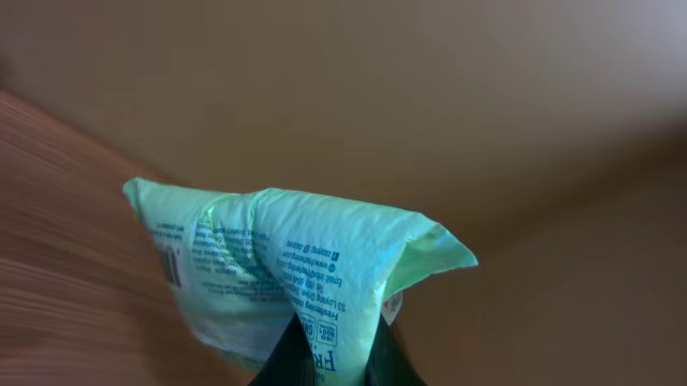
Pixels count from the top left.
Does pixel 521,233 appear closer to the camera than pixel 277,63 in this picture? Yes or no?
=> No
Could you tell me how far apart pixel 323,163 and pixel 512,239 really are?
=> Around 383 mm
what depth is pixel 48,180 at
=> Around 196 mm
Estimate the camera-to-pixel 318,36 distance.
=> Around 225 mm
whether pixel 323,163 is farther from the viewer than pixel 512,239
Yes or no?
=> No
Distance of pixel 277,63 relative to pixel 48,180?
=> Around 152 mm
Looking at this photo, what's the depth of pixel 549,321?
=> Around 491 mm
